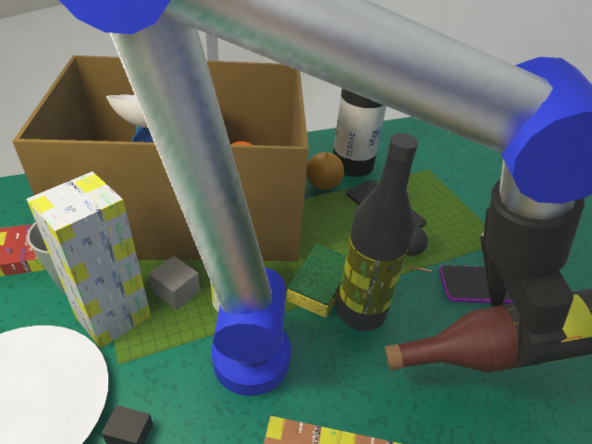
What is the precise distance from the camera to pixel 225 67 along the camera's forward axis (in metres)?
0.821

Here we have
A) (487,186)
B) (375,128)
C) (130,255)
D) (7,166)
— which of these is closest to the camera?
(130,255)

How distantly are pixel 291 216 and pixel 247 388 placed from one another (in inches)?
10.02

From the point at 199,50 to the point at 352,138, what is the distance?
585 mm

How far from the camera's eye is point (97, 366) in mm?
608

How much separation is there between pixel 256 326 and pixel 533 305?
27.5cm

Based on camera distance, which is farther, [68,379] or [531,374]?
[531,374]

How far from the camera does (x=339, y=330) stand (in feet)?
2.270

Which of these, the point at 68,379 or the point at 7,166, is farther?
the point at 7,166

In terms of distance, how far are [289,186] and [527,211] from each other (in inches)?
13.73

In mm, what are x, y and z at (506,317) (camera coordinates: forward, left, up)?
(565, -249, -113)

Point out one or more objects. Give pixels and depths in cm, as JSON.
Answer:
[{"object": "sponge", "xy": [317, 280], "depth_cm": 71.2}, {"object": "bottle", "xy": [378, 241], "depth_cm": 57.2}, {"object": "box", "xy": [92, 255], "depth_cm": 55.1}, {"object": "block", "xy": [175, 282], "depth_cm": 68.3}]

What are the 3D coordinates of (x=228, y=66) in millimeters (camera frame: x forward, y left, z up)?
(819, 116, 267)

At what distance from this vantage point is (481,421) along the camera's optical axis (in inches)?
23.80

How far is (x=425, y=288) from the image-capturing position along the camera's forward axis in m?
0.761

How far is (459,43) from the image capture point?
334 mm

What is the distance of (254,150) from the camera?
63.5cm

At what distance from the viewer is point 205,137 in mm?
383
